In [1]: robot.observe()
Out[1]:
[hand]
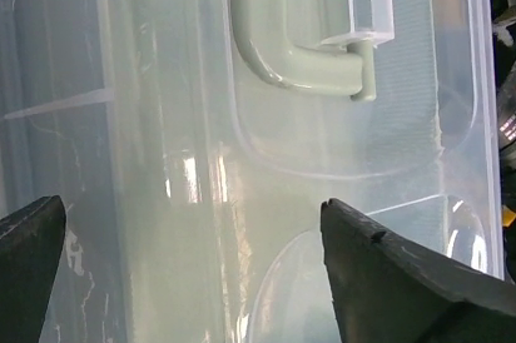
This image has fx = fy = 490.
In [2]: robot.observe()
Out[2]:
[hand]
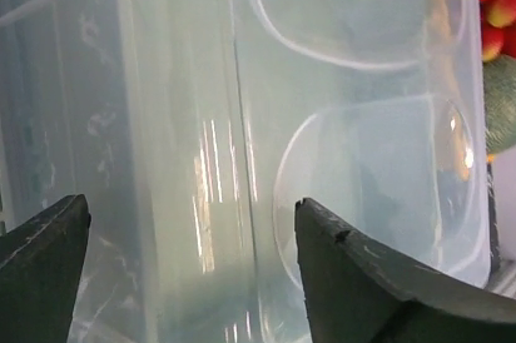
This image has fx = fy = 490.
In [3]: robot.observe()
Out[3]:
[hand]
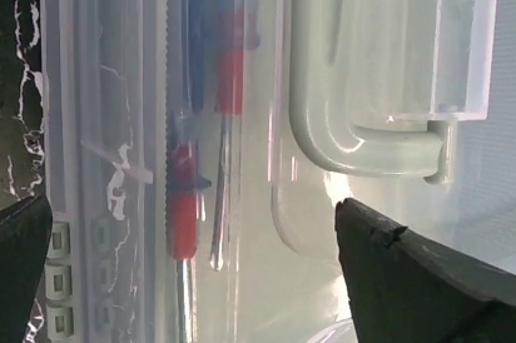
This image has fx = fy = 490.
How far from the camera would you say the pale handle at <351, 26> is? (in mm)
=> 137 mm
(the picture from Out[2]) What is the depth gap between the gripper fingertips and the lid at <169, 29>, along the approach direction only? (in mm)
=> 28 mm
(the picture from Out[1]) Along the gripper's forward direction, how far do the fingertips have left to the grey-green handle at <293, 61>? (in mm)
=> 38 mm
